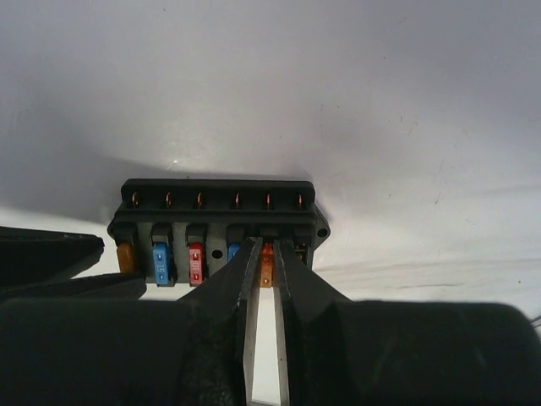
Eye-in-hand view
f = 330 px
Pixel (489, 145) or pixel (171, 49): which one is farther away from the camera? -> Looks like pixel (489, 145).
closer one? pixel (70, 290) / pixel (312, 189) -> pixel (70, 290)
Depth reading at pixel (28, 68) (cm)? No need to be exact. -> Somewhere near 14 cm.
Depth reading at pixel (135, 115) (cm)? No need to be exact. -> Maybe 15 cm.
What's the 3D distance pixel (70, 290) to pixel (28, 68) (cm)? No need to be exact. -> Roughly 10 cm in a straight line.
